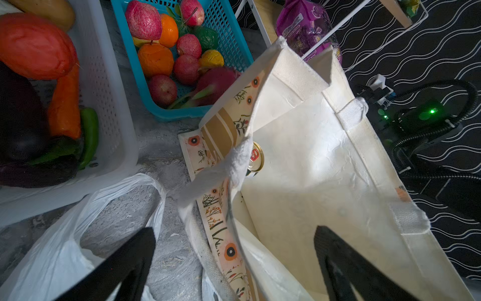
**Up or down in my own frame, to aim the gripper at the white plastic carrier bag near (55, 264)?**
Down

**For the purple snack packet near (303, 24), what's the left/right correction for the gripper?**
13.2 centimeters to the right

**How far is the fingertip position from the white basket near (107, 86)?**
25.1 centimeters

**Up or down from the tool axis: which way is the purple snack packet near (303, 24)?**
Up

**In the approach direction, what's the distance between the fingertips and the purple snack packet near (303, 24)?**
31.6 centimeters

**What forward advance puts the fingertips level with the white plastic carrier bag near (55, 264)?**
3.3 centimeters

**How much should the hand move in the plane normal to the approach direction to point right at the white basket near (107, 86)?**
17.2 centimeters to the left / 4.7 centimeters up

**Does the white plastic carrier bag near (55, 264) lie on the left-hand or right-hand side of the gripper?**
Left

